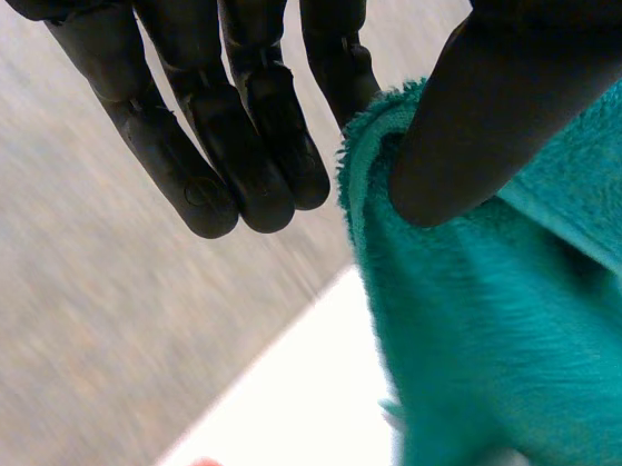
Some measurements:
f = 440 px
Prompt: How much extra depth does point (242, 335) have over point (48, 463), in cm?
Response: 12.7

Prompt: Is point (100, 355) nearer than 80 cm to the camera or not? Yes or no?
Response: Yes

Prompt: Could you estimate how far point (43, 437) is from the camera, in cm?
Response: 51.2

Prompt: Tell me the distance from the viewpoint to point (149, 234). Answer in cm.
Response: 57.9

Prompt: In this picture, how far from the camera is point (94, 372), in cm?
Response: 54.1

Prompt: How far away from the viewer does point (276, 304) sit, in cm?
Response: 67.0

